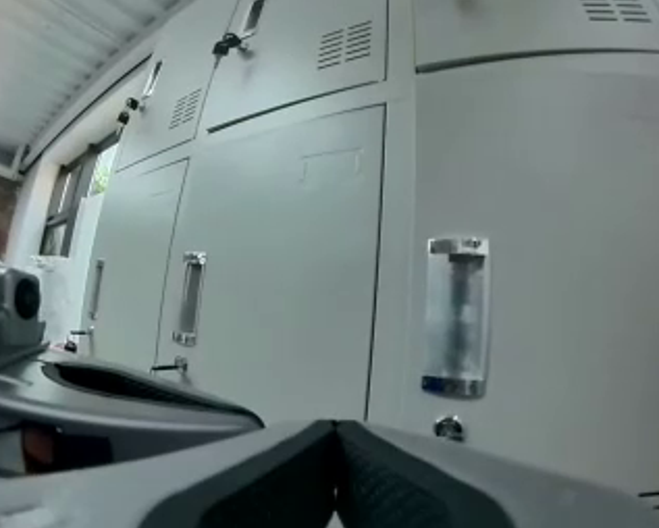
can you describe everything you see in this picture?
a wall of pale grey metal cabinet doors fills most of the view, with shiny handles, locks and a few keys sticking out. there's a window on the left under a ridged white ceiling. dark gripper fingers and grey equipment show along the bottom and left edge.
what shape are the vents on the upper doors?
they're thin horizontal slots stacked in rows.
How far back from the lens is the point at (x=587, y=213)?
18.6 cm
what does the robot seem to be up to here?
it seems to be working at a bank of metal cabinets, maybe about to open or close a door.
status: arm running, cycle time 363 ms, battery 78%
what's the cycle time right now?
the cycle time is 363 ms.
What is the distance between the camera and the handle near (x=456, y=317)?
21.9 cm
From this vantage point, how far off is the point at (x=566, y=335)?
18.0 cm
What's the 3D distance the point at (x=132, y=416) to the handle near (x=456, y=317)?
20.5 cm
